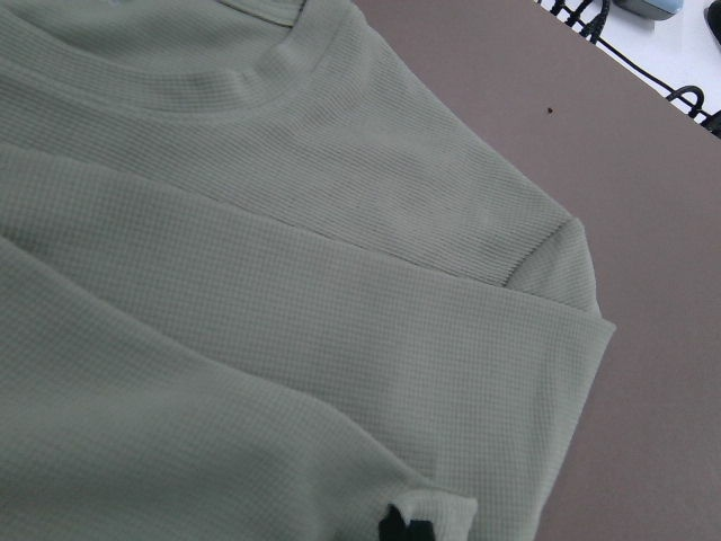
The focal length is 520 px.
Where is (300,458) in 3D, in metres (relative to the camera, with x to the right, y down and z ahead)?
(-0.021, 0.064, 0.176)

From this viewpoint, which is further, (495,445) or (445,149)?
(445,149)

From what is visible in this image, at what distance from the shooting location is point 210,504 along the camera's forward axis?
0.162m

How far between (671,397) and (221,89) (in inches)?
10.42

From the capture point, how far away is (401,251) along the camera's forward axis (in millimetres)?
224

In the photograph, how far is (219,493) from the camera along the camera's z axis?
0.164 metres

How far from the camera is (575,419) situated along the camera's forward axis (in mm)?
229

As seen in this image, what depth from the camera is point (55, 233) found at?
0.167 m

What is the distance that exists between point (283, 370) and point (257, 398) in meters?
0.014

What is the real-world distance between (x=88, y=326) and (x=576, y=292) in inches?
8.08

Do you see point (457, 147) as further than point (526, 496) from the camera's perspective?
Yes

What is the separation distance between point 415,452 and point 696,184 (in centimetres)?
27.6

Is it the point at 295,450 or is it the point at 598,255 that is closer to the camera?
the point at 295,450

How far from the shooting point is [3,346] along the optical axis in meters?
0.151

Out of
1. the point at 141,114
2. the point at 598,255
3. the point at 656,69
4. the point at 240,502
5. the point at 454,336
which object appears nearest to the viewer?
the point at 240,502

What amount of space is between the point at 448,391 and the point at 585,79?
22.8 centimetres

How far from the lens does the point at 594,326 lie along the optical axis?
24.4cm

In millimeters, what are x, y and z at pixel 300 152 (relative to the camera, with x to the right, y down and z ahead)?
(-26, -49, 219)

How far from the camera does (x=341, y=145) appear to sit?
228 mm

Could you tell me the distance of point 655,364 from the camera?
0.272 m

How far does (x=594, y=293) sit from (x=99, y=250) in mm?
217

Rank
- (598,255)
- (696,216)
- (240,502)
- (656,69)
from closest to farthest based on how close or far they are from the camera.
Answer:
1. (240,502)
2. (598,255)
3. (696,216)
4. (656,69)

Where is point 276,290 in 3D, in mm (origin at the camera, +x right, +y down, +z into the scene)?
(-32, 8, 194)
